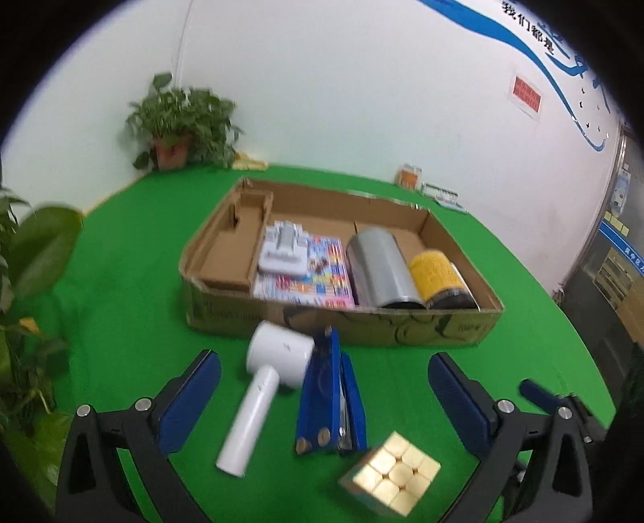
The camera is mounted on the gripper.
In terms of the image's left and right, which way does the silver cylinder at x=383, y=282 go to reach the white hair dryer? left
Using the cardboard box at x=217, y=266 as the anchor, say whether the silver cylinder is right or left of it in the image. right
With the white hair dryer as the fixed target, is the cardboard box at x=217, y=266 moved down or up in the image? down
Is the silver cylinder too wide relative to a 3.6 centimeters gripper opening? yes
